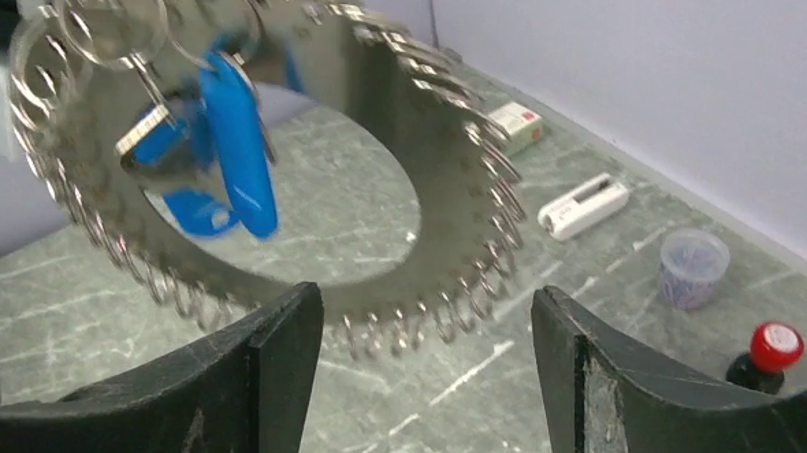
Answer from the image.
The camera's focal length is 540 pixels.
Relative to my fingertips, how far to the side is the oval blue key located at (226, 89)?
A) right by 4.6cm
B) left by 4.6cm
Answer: B) left by 4.6cm
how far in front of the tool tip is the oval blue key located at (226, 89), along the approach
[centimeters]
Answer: 1.8cm.
